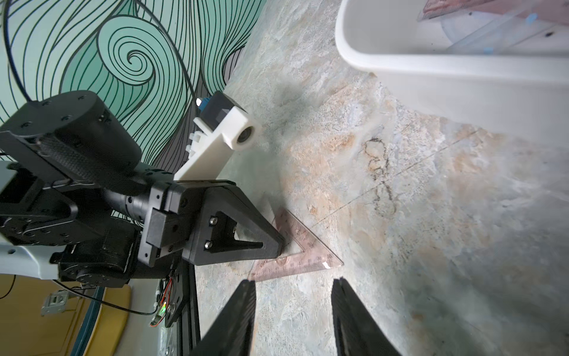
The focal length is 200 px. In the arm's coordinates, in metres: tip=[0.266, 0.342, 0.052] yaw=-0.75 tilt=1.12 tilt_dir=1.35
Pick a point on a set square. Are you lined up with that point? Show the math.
Set square: at (303, 257)
Spot straight below the gripper: (348, 286)
Offset right in the image ≈ -0.039 m
Offset up in the image ≈ 0.017 m
Image right, in the arm's axes = (cos(yaw), sin(yaw)) = (cos(-0.75), sin(-0.75)) = (0.732, -0.682)
Image up, in the arm's axes = (-sin(yaw), cos(yaw)) = (0.682, 0.732)
Move = offset right · image right + offset up · image up = -0.039 · (0.732, -0.682) + 0.017 · (0.682, 0.732) = (-0.017, 0.039) m
New position = tip + move = (0.266, 0.342) + (-0.017, 0.039) = (0.249, 0.381) m
Length of the move = √((-0.017)² + 0.039²) = 0.043 m
Lined up (within 0.02 m)? 0.043 ≥ 0.02, so no
